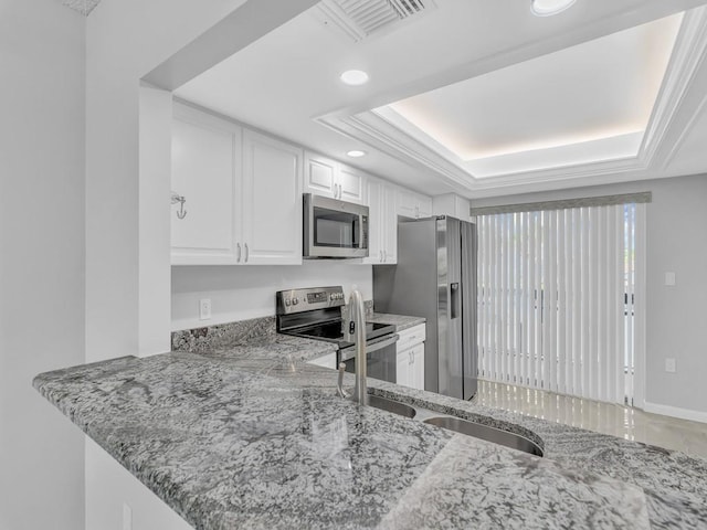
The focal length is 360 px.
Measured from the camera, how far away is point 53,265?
1456 mm

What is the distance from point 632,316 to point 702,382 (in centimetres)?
78

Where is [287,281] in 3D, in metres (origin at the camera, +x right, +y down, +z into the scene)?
(-0.50, 0.12, 2.75)

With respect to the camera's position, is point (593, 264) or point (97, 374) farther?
point (593, 264)

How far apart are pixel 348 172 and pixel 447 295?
148cm

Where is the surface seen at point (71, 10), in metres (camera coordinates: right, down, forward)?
(-1.16, -1.04, 1.50)

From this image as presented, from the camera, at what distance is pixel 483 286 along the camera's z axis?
4480 mm

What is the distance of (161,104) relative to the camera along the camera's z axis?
1.26 m

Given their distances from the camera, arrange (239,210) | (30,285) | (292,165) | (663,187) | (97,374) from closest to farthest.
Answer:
(97,374), (30,285), (239,210), (292,165), (663,187)

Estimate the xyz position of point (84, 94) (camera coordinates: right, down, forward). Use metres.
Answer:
(-1.11, -0.71, 1.51)

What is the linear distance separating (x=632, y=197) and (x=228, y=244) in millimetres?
3869

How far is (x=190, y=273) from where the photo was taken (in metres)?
2.09

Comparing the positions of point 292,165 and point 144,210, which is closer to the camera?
point 144,210

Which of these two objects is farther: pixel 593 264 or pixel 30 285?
pixel 593 264

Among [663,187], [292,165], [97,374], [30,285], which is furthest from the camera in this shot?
[663,187]

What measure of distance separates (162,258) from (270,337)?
1356 millimetres

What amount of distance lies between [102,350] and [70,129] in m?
0.90

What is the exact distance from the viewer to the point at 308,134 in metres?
2.27

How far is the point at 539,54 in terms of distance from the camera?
4.60 feet

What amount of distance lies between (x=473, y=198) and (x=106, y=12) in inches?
153

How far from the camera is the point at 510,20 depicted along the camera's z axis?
3.93 feet

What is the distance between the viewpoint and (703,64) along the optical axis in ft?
5.16

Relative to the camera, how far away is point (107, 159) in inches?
54.2
